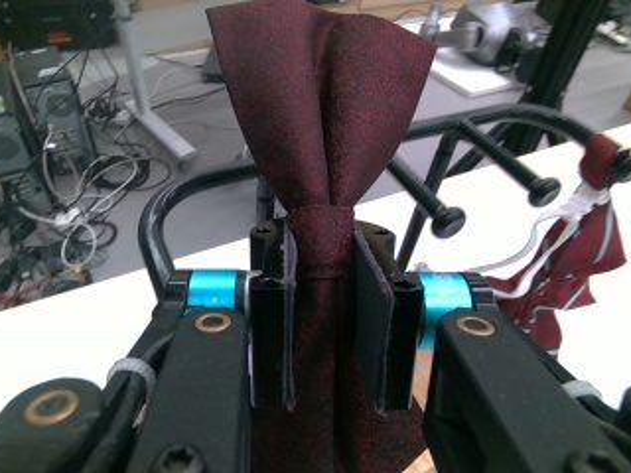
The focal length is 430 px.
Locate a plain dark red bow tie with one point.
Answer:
[324,119]

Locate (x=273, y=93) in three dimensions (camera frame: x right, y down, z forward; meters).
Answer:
(-0.009, -0.029, 0.086)

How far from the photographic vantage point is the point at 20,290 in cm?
109.0

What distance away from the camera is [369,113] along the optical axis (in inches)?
3.69

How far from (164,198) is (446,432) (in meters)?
0.106

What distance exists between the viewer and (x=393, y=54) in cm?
9.3

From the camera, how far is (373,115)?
0.094 meters

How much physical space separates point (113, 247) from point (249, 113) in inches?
50.62

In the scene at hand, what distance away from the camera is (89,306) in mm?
348

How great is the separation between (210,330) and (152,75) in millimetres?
2295

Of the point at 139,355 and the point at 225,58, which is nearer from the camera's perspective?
the point at 139,355

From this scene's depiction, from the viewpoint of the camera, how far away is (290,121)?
87mm

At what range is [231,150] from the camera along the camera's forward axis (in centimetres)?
162.1

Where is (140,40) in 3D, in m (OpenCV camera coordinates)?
(-0.637, -0.716, 1.497)

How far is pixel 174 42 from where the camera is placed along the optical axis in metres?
1.581

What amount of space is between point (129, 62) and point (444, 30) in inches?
64.32

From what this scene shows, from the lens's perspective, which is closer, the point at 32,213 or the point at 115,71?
the point at 32,213

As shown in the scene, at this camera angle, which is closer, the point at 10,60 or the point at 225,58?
the point at 225,58
